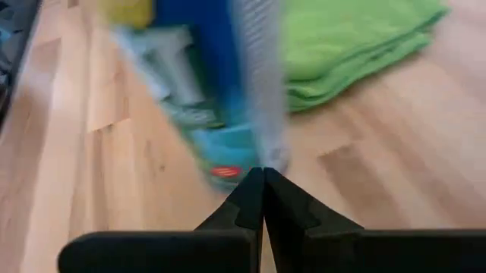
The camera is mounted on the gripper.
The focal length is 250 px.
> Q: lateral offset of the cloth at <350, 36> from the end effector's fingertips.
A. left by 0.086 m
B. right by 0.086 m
B
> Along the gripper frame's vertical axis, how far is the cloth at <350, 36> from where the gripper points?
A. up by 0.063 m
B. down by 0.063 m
A
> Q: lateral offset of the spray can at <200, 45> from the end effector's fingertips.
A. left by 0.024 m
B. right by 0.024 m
A
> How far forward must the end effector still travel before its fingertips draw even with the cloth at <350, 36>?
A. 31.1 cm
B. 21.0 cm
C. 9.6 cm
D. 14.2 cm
D
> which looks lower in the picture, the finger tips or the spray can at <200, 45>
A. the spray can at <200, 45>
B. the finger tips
B
